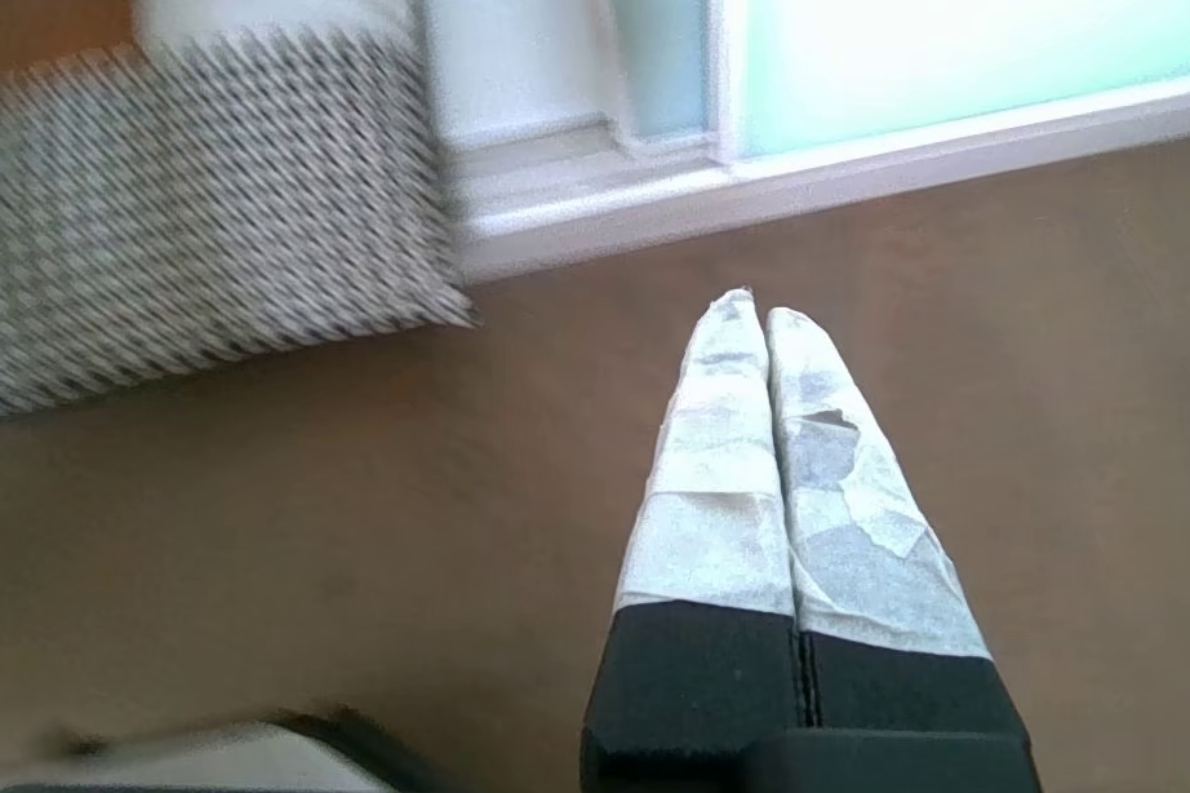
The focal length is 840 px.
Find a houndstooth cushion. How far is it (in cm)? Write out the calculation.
Location: (199, 226)
Edge pixels: (133, 58), (195, 370)
Apparent size = √((195 - 133)² + (370 - 58)²) = 318 px
Actual size ≈ 24.1 cm
Depth = focal length × actual size / apparent size = 840 × 24.1 / 318 = 63.7 cm
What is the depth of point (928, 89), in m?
0.680
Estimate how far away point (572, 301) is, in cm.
79.2
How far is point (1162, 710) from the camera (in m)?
0.736
